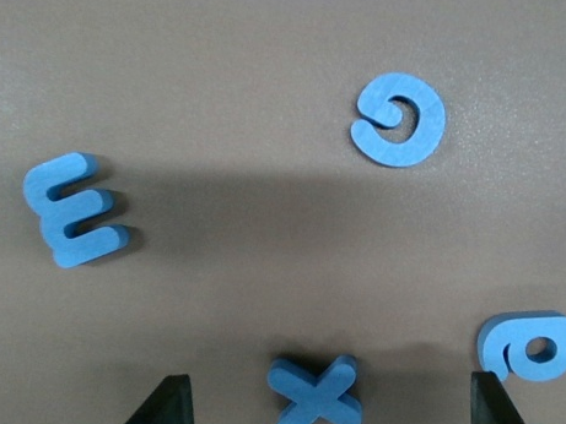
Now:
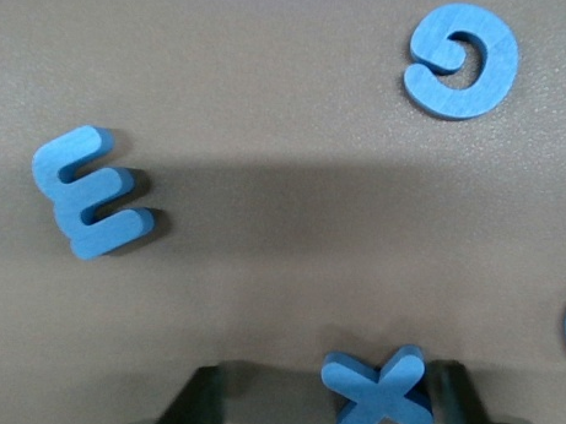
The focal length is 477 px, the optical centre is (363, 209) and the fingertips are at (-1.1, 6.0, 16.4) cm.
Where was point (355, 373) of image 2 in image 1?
[297, 378]
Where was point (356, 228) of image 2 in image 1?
[305, 252]
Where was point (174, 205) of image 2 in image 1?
[148, 224]
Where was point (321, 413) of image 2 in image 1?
[265, 411]
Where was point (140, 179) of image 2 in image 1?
[119, 200]
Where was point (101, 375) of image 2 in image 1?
[71, 372]
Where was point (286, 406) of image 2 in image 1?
[235, 403]
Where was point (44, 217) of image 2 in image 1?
[30, 229]
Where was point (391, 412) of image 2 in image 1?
[325, 412]
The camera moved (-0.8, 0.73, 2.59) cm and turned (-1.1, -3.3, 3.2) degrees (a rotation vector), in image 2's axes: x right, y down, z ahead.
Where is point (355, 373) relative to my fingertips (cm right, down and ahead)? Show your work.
In image 1: (297, 378)
Lens distortion: small
With the camera's turn undone = (297, 378) rotated by (1.1, 3.3, -3.2) degrees = (334, 369)
Shift in x = 334 − 355 = -21 px
Pixels from centre = 334 − 363 = -29 px
Depth = (focal length × move right − pixels from centre × move ahead) / shift = (477 × (-0.8) − (-29) × 2.59) / (-21) = (-381.6 − (-75.11)) / (-21) = -306.49 / (-21) = 14.6 cm
Right of the camera = (x − centre x) × depth / focal length = (355 − 363) × 14.6 / 477 = -0.2 cm
Down from the camera = (y − centre y) × depth / focal length = (373 − 209) × 14.6 / 477 = 5.0 cm
Offset = (right, down, depth) − fingertips = (-0.2, 5.0, 14.6) − (-1.1, 6.0, 16.4) = (0.9, -1.0, -1.8) cm
Would closing now pinch that exact spot? maybe
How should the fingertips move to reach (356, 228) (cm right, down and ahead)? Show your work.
In image 1: (305, 252)
Lens distortion: small
With the camera's turn undone = (305, 252) rotated by (1.1, 3.3, -3.2) degrees = (335, 245)
Shift in x = 335 − 356 = -21 px
Pixels from centre = 335 − 363 = -28 px
Depth = (focal length × move right − pixels from centre × move ahead) / shift = (477 × (-0.8) − (-28) × 2.59) / (-21) = (-381.6 − (-72.52)) / (-21) = -309.08 / (-21) = 14.7 cm
Right of the camera = (x − centre x) × depth / focal length = (356 − 363) × 14.7 / 477 = -0.2 cm
Down from the camera = (y − centre y) × depth / focal length = (228 − 209) × 14.7 / 477 = 0.6 cm
Offset = (right, down, depth) − fingertips = (-0.2, 0.6, 14.7) − (-1.1, 6.0, 16.4) = (0.9, -5.4, -1.7) cm
Would closing now pinch that exact spot? no
